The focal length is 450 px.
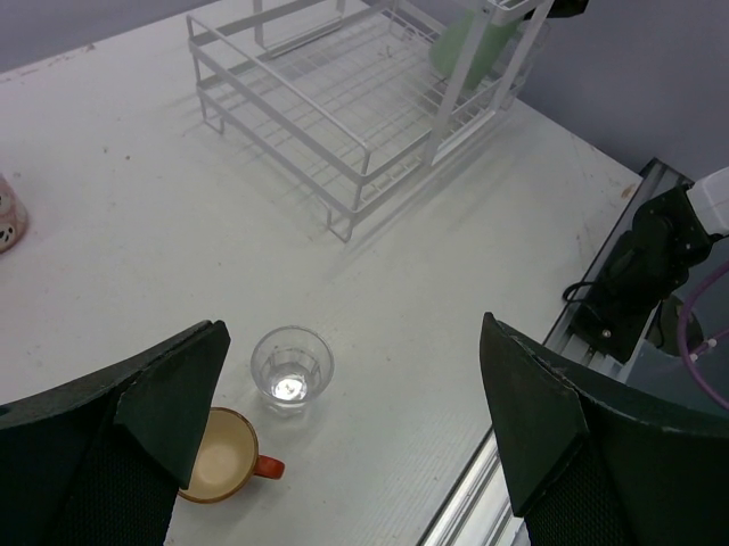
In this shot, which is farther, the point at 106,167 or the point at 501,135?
the point at 501,135

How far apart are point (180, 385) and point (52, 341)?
0.353 meters

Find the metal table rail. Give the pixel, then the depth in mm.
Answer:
(467,497), 377 mm

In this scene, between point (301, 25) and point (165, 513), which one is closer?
point (165, 513)

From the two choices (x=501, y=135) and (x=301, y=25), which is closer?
(x=501, y=135)

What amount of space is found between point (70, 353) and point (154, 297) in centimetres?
8.3

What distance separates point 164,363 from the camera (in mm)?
109

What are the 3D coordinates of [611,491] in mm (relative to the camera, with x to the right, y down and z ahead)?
(38, 34, 69)

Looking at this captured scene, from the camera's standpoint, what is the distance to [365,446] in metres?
0.389

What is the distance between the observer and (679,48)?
59.8 cm

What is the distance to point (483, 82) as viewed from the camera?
0.621 meters

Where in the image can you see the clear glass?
(293, 364)

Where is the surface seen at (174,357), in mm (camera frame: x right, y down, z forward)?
(-51, 21, 115)

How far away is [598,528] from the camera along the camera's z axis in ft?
0.240

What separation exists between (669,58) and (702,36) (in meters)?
0.040

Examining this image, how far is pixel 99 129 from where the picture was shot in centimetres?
52.1

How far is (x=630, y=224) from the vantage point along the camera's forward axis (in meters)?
0.607

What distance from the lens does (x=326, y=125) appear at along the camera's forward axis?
23.59 inches

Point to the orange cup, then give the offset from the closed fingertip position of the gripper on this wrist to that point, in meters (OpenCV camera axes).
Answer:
[219, 456], offset (-0.102, 0.106, 0.170)

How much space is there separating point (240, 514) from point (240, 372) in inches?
4.58
